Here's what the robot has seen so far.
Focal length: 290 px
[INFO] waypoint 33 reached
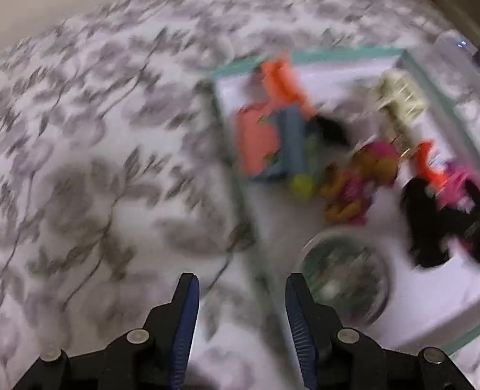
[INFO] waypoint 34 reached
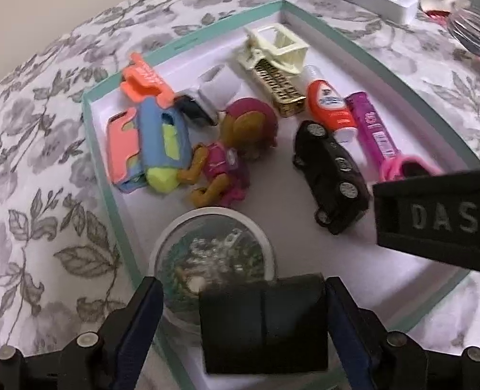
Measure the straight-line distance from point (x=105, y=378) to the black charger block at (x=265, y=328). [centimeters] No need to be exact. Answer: The distance is about 6 cm.
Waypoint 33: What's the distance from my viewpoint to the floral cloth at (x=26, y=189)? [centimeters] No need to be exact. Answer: 25 cm or so.
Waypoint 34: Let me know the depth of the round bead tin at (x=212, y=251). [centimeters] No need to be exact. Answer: The depth is 16 cm.
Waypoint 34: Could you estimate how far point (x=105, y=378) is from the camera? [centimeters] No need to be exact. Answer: It's about 6 cm away.
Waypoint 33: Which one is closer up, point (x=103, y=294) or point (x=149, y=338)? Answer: Point (x=149, y=338) is nearer the lens.
